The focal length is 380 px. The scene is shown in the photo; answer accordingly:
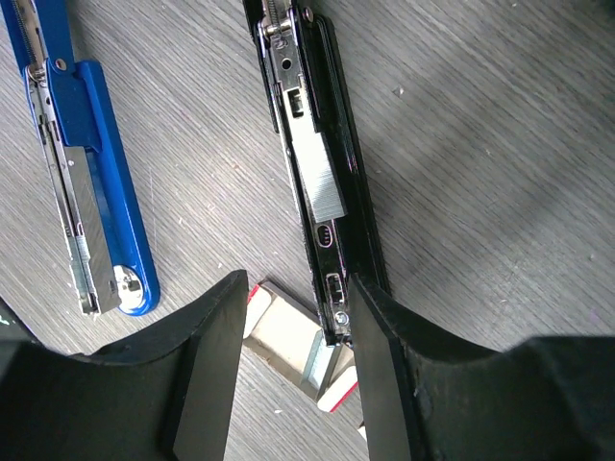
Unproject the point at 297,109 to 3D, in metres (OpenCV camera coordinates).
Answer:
(-0.002, -0.050, 0.151)

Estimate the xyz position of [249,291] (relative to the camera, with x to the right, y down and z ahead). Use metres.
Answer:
(-0.030, 0.032, 0.213)

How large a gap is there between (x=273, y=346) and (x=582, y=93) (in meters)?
0.18

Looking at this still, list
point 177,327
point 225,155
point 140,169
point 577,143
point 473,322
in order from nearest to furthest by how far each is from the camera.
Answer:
point 177,327, point 577,143, point 473,322, point 225,155, point 140,169

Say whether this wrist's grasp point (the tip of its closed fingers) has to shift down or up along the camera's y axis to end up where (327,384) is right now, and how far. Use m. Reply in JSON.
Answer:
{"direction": "down", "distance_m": 0.065}

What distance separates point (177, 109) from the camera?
7.96 inches

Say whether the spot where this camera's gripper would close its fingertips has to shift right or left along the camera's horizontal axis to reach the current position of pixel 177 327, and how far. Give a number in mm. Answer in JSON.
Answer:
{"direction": "left", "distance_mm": 27}

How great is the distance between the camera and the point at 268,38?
0.494 ft

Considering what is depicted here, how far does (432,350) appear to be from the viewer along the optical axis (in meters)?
0.07

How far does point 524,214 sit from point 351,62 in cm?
9.9

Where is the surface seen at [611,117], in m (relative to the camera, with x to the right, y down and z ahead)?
(0.115, -0.044, 0.139)

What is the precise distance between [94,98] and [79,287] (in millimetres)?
107

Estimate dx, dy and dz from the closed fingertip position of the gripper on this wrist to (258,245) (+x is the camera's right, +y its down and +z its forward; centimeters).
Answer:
(-2.1, -1.2, 5.5)

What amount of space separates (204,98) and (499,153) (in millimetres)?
143

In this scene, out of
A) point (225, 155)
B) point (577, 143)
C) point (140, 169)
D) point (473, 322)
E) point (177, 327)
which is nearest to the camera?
point (177, 327)

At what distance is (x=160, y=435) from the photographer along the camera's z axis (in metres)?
0.07

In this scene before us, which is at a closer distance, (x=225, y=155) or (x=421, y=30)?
(x=421, y=30)

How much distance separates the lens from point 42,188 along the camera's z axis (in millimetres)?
252

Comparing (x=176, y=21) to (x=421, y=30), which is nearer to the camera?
(x=421, y=30)

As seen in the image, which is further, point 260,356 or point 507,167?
point 260,356

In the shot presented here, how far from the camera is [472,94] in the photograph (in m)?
0.15

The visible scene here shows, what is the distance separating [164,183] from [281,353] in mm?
118

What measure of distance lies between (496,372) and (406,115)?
140mm

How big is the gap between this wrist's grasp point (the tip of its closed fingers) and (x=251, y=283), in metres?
0.07

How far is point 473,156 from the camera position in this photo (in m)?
0.16

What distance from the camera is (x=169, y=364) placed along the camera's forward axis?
0.06 metres

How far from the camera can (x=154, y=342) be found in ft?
0.26
